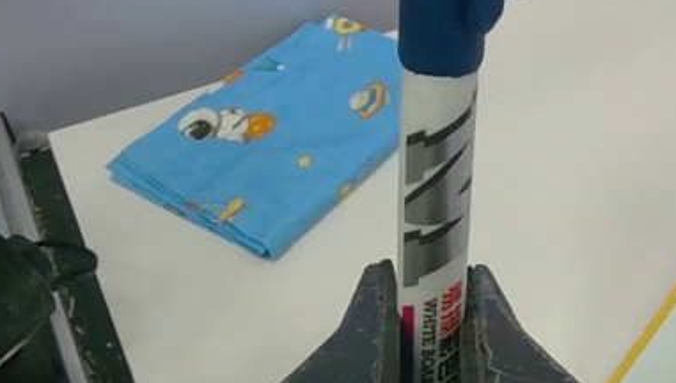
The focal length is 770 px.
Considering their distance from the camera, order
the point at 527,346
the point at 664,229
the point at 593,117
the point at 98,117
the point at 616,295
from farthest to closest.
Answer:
1. the point at 98,117
2. the point at 593,117
3. the point at 664,229
4. the point at 616,295
5. the point at 527,346

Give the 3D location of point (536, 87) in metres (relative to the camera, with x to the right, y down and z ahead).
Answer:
(0.193, -0.101, 0.724)

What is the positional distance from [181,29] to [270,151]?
18.4 centimetres

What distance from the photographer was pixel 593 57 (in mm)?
754

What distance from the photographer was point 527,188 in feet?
2.058

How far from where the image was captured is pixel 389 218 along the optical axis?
24.15 inches

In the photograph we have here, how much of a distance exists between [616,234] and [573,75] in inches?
8.43

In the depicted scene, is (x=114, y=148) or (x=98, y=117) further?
(x=98, y=117)

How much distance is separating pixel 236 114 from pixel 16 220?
19.5 cm

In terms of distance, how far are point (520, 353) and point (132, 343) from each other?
19.21 inches

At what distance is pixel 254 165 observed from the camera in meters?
0.650

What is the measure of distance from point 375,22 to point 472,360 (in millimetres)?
789

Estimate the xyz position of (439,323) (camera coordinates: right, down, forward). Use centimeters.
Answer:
(1.5, 1.9, 10.8)

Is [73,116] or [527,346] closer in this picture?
[527,346]

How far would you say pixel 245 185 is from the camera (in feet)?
2.083

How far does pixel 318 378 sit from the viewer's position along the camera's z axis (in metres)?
0.092

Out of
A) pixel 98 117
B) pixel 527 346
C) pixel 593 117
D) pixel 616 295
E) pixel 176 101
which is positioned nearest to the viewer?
pixel 527 346

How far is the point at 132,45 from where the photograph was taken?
75.2 cm

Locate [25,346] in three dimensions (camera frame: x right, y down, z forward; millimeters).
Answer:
(-178, 90, 471)

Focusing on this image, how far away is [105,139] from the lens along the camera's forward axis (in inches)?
27.63

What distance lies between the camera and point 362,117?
684 millimetres

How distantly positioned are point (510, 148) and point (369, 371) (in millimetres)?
594

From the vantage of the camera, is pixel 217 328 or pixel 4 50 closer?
pixel 217 328
